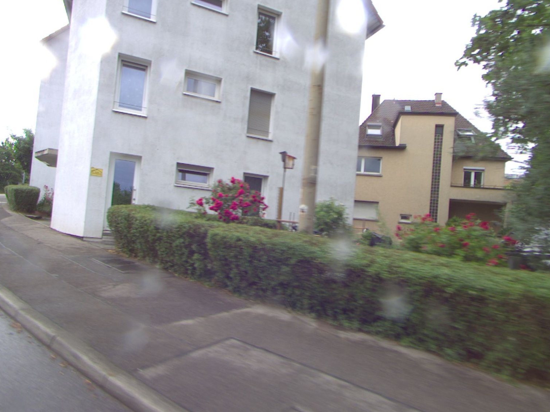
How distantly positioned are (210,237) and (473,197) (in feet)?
74.3

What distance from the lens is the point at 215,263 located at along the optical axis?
6.63m

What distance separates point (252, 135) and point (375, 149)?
1507 centimetres

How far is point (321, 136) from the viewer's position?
591 cm

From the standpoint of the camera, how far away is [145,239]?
7.71 metres

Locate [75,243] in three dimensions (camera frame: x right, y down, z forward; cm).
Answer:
(-510, 92, 924)

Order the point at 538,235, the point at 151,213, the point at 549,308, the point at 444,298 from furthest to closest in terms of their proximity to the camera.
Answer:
the point at 151,213 > the point at 538,235 > the point at 444,298 > the point at 549,308

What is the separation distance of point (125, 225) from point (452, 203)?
77.6 ft

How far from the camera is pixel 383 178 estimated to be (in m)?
24.8

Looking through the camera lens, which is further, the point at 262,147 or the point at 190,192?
the point at 262,147

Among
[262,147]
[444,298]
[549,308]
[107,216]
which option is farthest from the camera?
[262,147]

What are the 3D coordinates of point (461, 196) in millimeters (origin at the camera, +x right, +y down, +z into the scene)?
(12285, -598, 23760)

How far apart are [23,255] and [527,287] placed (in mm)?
8172

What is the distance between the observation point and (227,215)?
24.0ft

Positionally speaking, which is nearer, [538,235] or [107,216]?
[538,235]

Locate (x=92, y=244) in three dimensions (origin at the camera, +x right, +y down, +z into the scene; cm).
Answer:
(-484, 99, 957)

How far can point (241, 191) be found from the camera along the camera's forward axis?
7.44 meters

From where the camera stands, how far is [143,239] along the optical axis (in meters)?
7.79

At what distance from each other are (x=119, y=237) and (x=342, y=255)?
5989 millimetres

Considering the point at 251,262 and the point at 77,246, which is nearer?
the point at 251,262

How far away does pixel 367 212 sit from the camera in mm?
25023

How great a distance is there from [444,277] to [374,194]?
70.9 feet

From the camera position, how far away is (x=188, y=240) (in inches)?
252
